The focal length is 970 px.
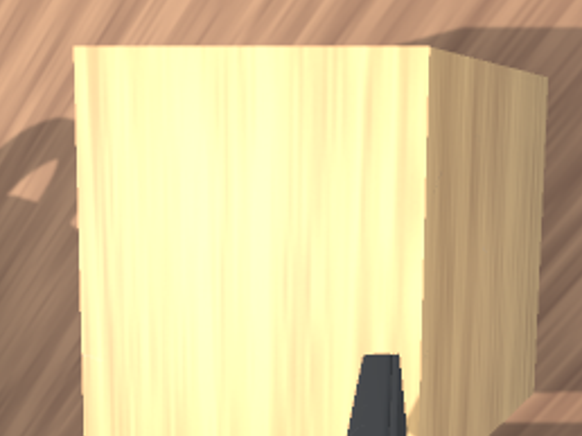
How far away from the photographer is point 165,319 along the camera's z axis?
16.1 centimetres

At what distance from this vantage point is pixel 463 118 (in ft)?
0.495

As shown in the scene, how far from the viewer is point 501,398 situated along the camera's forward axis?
7.11 inches

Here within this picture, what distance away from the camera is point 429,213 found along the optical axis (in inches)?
5.51

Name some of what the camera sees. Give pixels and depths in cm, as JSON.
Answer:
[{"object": "block", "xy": [303, 251], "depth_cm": 14.8}]

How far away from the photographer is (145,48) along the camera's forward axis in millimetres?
159
